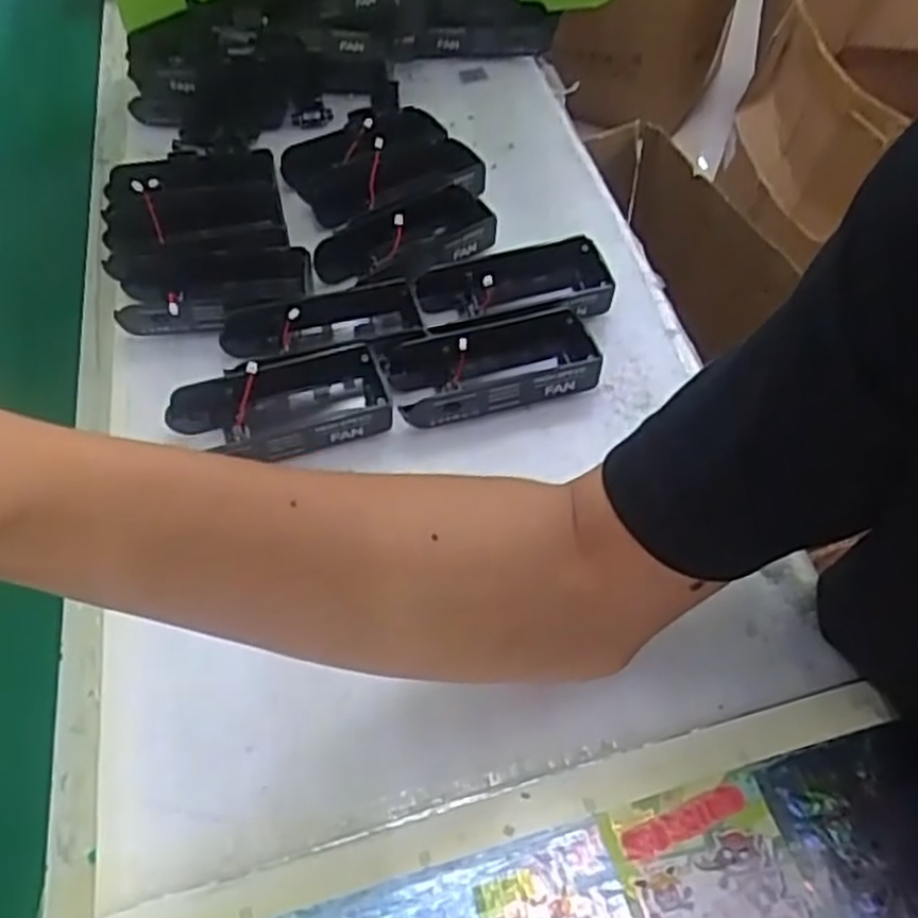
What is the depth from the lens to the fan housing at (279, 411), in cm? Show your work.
Opposite edges: (167, 426), (382, 373)
True size across the line of sight ≈ 11.3 cm
Apparent size = √((382 − 167)² + (426 − 373)²) = 221 px
Focal length ≈ 830 px
Depth = focal length × true size ÷ apparent size = 830 × 11.3 ÷ 221 = 42.4 cm
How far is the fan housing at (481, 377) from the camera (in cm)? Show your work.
Opposite edges: (391, 390), (595, 344)
True size across the line of sight ≈ 11.2 cm
Apparent size = √((595 − 391)² + (390 − 344)²) = 209 px
Depth = focal length × true size ÷ apparent size = 830 × 11.2 ÷ 209 = 44.5 cm
